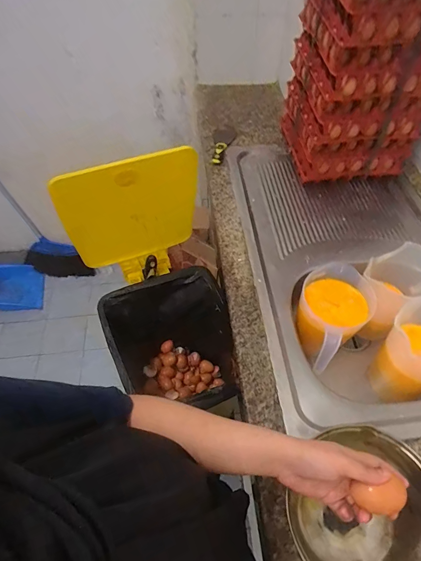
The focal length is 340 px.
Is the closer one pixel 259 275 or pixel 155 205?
pixel 259 275

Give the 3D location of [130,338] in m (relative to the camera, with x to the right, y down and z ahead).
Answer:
(-0.267, 0.201, 1.135)

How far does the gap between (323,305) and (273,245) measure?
20.8 centimetres

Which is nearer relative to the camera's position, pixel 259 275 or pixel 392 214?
pixel 259 275

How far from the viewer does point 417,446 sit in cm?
51.2

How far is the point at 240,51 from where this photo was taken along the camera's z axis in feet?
4.57

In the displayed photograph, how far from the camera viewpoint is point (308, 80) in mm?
914

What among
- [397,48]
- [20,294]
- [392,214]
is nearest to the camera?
[397,48]

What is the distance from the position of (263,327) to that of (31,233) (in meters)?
1.56

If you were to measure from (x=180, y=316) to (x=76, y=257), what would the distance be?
3.230 ft

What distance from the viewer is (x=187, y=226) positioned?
95.6cm

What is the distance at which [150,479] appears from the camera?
0.800ft

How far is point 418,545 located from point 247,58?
5.230ft

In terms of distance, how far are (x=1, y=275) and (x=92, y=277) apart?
42.9 cm

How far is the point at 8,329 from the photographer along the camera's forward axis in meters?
1.66

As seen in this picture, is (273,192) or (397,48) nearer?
(397,48)

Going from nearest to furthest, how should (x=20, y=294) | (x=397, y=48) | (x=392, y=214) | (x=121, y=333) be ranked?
(x=397, y=48)
(x=392, y=214)
(x=121, y=333)
(x=20, y=294)

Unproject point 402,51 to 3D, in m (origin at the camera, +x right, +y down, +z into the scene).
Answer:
(0.401, -0.472, 0.740)

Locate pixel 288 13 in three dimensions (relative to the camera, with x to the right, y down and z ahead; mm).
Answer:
(301, -992, 1379)

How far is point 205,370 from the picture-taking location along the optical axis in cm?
120.1

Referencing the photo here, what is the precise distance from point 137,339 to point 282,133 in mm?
831

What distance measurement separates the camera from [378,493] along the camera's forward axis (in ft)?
1.08

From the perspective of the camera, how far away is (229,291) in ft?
2.38
